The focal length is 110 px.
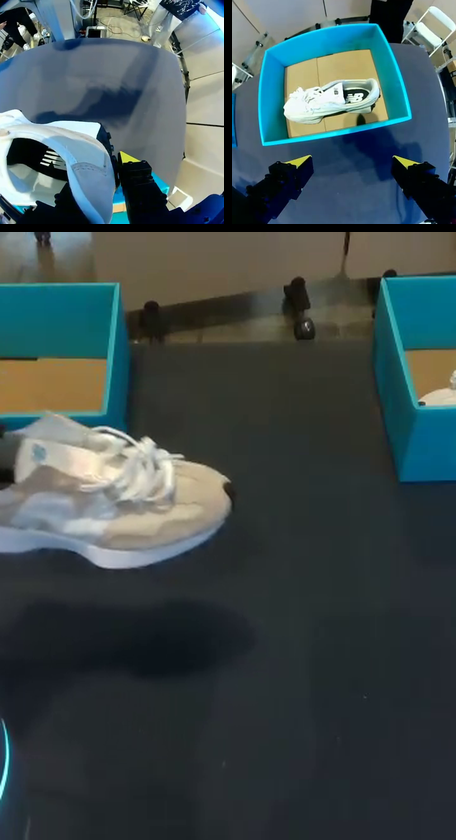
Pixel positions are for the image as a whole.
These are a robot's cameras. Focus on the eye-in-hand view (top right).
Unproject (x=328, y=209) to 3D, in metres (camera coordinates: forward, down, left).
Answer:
(0.316, 0.389, 0.072)

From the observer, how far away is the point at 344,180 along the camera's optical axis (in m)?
0.331

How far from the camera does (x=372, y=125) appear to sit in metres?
0.215

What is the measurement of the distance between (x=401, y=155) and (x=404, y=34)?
1870mm

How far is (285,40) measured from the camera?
123.6 centimetres

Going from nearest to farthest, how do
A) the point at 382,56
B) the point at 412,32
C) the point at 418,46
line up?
the point at 382,56
the point at 418,46
the point at 412,32

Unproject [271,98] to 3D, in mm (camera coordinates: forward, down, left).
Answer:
(292, -43, 228)

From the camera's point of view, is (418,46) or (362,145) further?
(418,46)

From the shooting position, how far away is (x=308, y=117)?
0.971 ft

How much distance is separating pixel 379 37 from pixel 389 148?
0.363 metres

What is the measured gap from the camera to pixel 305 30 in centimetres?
133.7

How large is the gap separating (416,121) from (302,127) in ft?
1.359

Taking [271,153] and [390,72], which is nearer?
[390,72]

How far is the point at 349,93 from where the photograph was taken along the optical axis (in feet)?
1.055

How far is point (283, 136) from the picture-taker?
328mm

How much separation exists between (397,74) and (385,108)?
14.5 centimetres

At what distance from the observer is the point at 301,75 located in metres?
0.381
